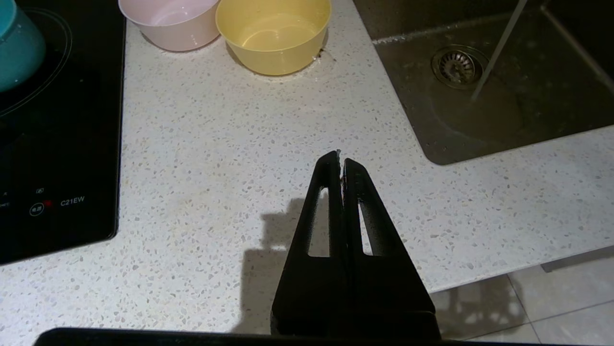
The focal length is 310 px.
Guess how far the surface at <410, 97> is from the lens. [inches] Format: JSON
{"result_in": 24.5}

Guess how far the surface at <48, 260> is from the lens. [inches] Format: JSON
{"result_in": 11.0}

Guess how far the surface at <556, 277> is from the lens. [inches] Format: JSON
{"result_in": 38.5}

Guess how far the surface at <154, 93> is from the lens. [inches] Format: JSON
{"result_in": 13.7}

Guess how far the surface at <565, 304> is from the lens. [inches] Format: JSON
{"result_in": 37.1}

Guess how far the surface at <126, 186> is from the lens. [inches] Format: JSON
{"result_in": 12.0}

